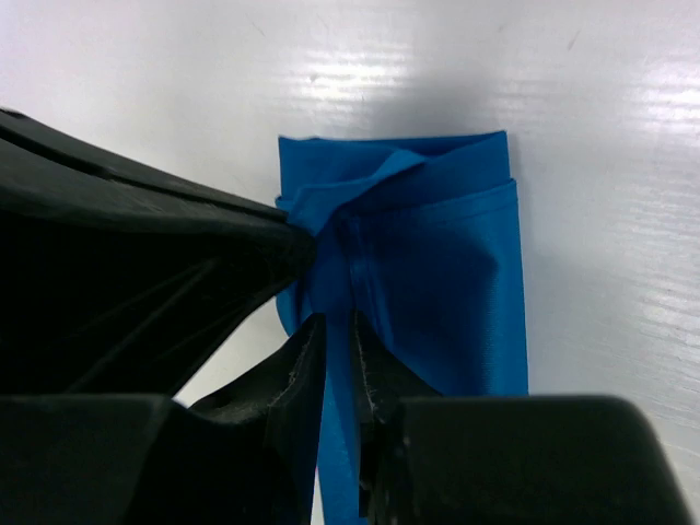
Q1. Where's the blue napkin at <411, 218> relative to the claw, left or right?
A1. right

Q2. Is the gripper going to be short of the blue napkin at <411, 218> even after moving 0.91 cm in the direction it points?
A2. yep

